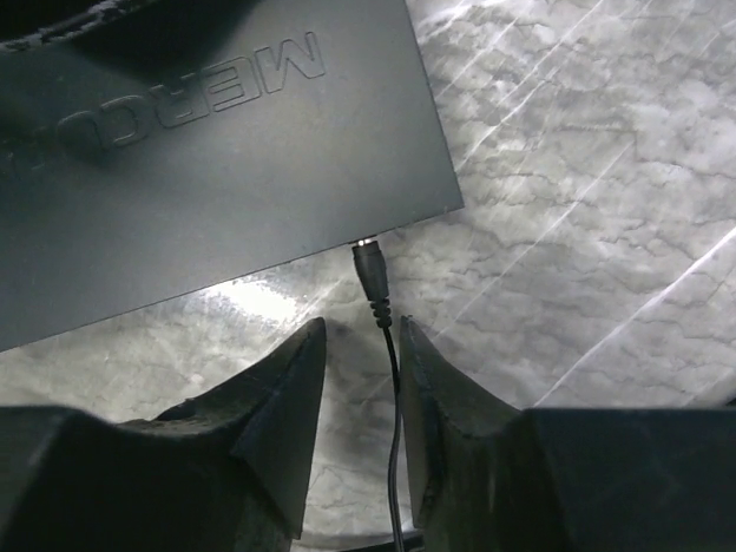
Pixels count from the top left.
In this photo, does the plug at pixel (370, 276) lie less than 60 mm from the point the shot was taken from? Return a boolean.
False

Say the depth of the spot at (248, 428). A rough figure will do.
69 mm

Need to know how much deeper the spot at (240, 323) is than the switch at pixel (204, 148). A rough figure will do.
33 mm

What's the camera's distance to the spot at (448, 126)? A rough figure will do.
142 mm

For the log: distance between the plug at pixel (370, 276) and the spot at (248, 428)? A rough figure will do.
71 mm

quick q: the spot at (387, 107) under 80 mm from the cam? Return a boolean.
False

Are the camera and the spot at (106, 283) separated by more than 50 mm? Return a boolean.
True

